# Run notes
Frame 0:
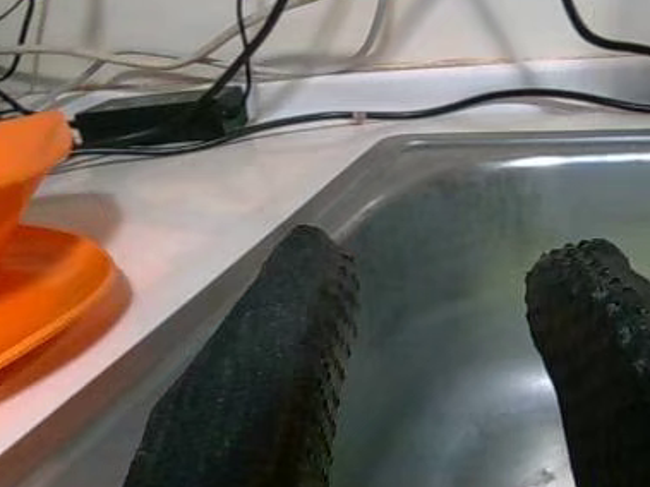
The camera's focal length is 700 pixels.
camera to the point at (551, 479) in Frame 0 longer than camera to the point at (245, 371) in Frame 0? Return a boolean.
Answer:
true
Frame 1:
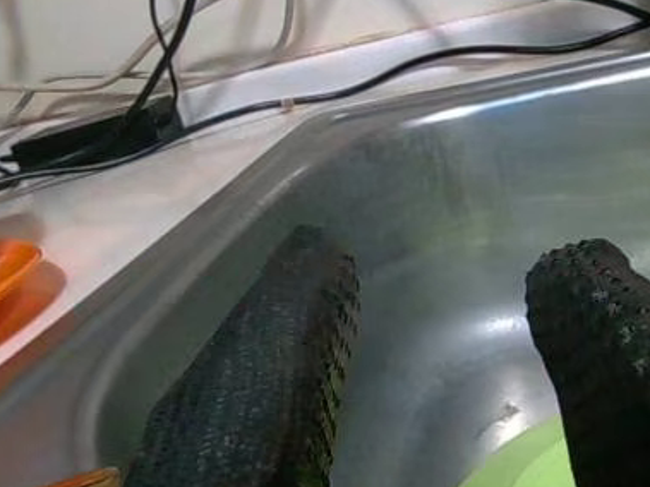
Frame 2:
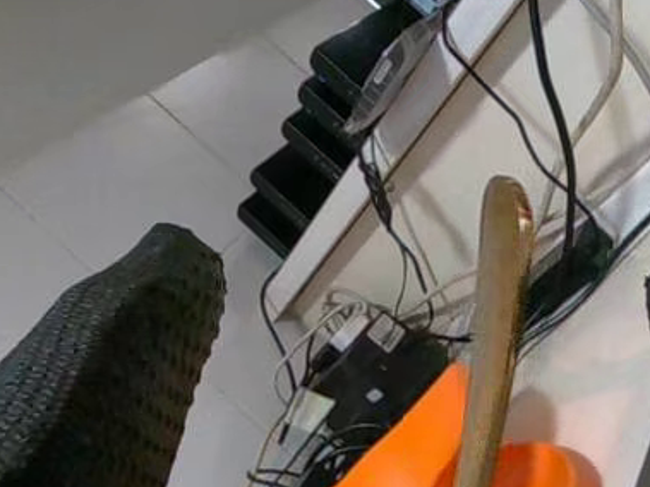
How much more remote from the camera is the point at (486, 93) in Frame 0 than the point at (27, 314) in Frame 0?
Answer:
21.5 cm
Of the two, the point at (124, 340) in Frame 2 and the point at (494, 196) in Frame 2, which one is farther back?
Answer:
the point at (494, 196) in Frame 2
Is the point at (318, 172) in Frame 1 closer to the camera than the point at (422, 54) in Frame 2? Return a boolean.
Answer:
true
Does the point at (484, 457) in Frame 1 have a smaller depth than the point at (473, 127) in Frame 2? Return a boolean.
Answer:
true
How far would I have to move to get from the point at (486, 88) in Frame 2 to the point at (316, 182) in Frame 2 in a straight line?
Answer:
38.6 cm
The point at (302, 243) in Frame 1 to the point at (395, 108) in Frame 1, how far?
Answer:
38.0 cm
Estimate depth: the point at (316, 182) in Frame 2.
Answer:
90.6 cm
